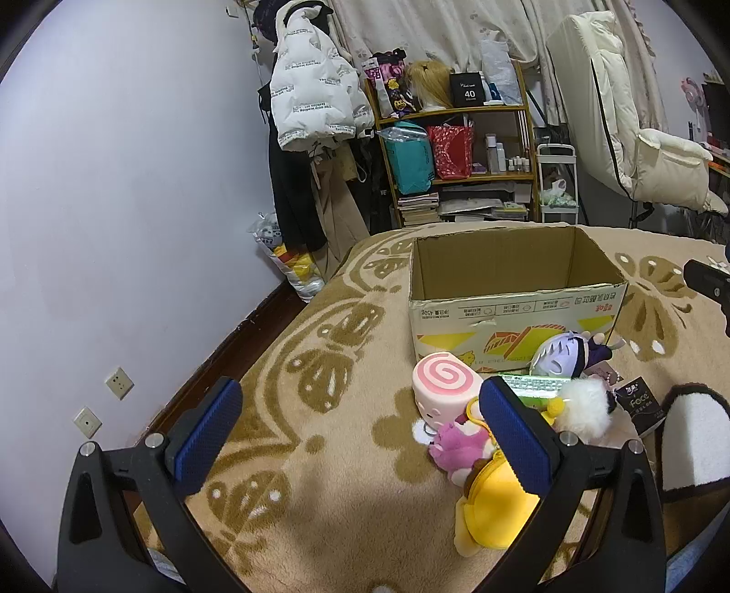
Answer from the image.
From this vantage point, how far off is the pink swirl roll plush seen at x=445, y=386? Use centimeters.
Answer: 23.4
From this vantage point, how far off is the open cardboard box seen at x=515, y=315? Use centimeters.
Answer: 23.7
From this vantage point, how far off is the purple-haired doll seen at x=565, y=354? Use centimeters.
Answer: 20.8
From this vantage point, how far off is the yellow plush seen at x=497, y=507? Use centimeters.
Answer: 13.6
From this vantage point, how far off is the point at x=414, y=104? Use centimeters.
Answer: 104.5
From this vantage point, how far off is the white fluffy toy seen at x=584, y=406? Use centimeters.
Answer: 15.9
